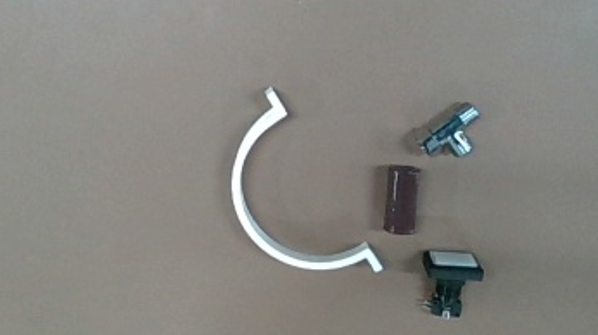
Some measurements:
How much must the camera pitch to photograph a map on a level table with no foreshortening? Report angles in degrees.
11 degrees
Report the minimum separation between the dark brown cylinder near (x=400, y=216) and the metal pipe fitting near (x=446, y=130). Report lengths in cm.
1.7 cm
